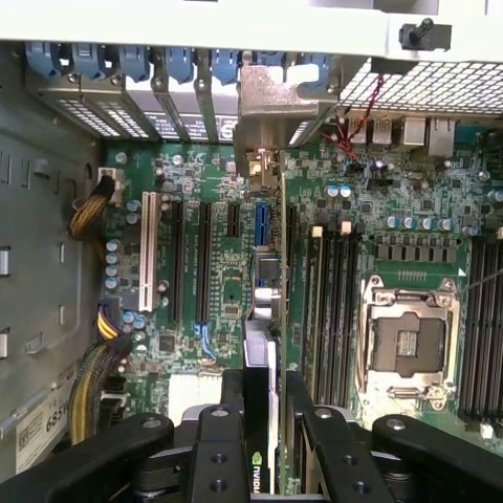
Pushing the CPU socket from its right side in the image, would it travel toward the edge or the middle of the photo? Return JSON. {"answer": "the middle"}
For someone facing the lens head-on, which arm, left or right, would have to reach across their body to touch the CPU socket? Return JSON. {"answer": "right"}
